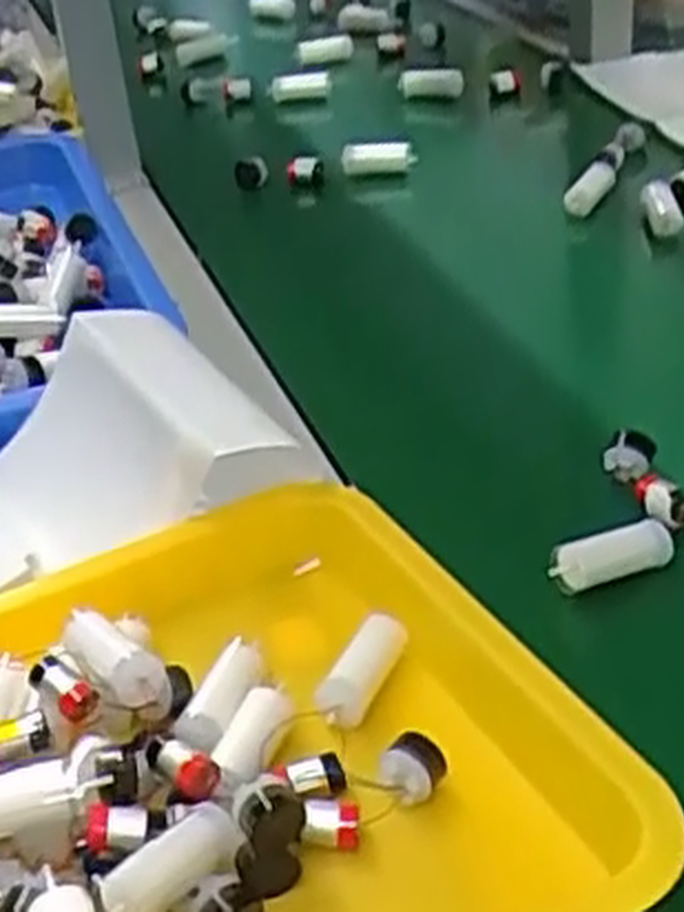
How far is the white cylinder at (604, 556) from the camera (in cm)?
54.1
